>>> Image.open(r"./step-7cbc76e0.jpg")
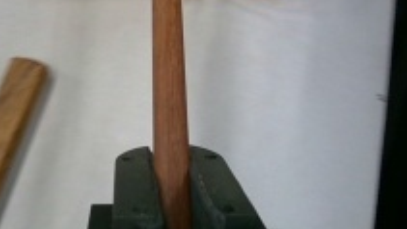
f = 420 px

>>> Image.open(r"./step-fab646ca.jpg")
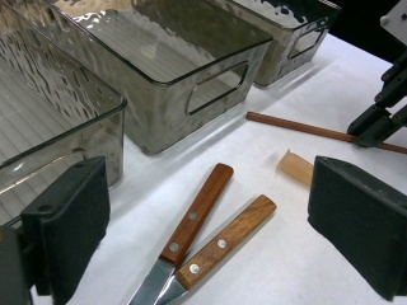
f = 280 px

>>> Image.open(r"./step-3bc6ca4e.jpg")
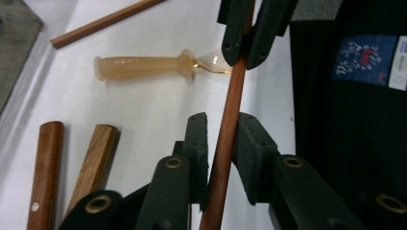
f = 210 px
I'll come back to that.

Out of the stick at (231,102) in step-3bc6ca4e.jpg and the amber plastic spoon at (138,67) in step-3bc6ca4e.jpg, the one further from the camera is the amber plastic spoon.
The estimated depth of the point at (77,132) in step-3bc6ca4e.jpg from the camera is 0.167m.
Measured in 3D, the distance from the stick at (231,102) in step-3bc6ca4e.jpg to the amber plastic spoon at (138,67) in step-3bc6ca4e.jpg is 0.107m.
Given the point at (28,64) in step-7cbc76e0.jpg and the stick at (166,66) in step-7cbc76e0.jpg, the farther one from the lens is the point at (28,64) in step-7cbc76e0.jpg.
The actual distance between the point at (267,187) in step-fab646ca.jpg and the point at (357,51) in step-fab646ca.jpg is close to 0.379m.
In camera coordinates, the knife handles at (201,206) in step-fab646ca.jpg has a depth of 0.202m.
